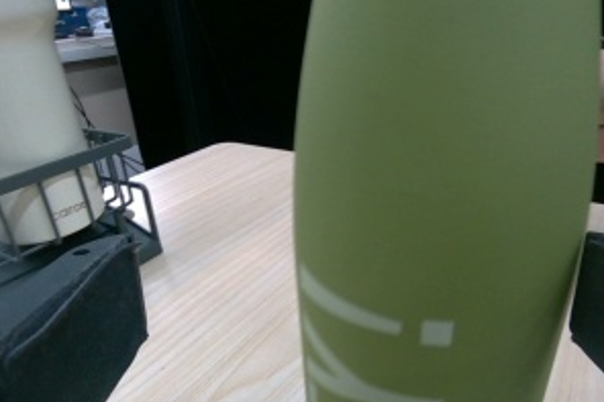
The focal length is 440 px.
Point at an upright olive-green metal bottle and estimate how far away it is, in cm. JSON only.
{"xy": [445, 215], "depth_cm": 6.9}
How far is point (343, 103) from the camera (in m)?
0.070
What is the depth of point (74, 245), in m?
0.344
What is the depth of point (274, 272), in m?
0.344
